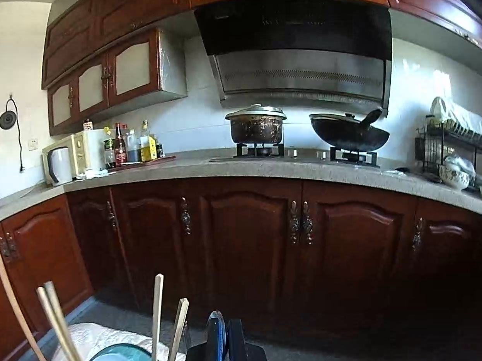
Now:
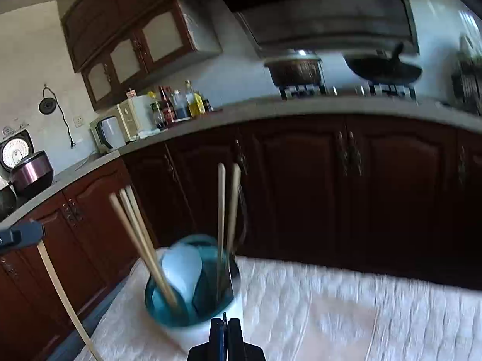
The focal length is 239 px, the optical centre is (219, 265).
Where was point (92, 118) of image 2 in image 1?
[46, 143]
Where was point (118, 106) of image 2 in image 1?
[73, 137]
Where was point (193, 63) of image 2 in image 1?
[156, 103]
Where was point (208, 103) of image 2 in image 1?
[161, 148]
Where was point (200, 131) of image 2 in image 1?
[147, 182]
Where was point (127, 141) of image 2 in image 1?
[73, 177]
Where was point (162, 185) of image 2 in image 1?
[101, 232]
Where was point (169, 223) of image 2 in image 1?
[105, 272]
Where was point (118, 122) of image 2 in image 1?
[69, 154]
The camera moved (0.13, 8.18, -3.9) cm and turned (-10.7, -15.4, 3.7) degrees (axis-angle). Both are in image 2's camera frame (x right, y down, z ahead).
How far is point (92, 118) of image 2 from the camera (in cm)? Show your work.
Same point in image 1: (46, 143)
Lens distortion: too large to triangulate
Depth ≈ 144.4 cm
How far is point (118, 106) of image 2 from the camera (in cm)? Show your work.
Same point in image 1: (73, 137)
Lens distortion: too large to triangulate
Depth ≈ 118.8 cm
